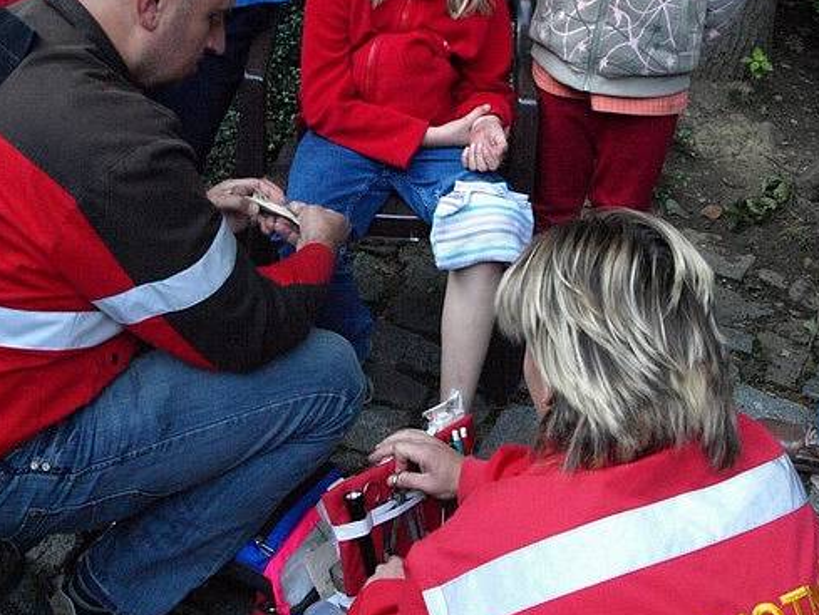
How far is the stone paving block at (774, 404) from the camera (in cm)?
367.6
